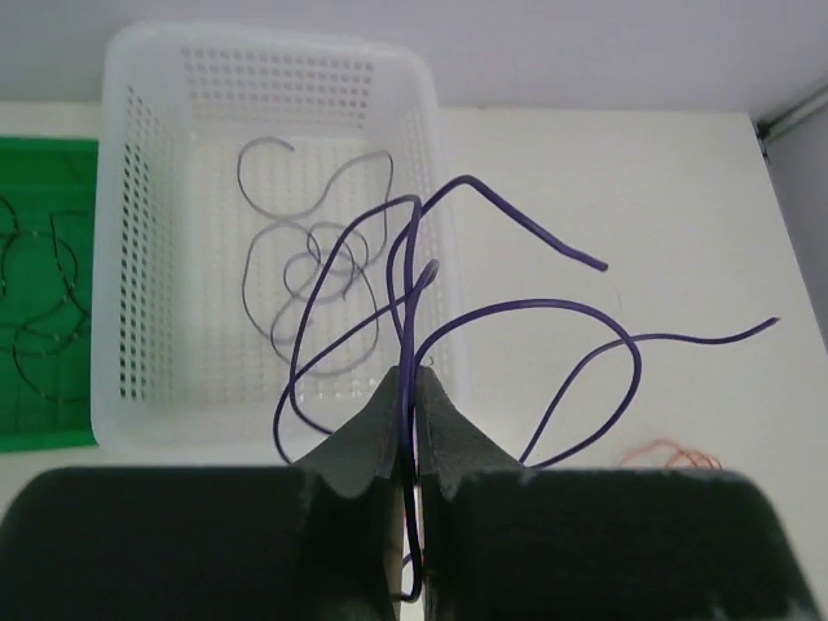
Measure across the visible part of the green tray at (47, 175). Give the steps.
Actual span ≈ 24.4 cm
Opposite edges: (48, 140), (48, 446)
Span in pixels = 446 - 140 = 306 px
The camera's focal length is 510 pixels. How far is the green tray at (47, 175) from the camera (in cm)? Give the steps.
Depth = focal length * actual span / span in pixels = 510 * 24.4 / 306 = 40.7 cm
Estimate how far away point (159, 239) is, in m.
0.433
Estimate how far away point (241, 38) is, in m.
0.425
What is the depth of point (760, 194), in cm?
65.8
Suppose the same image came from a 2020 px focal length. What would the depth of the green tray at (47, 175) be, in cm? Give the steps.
Depth = focal length * actual span / span in pixels = 2020 * 24.4 / 306 = 161.1 cm
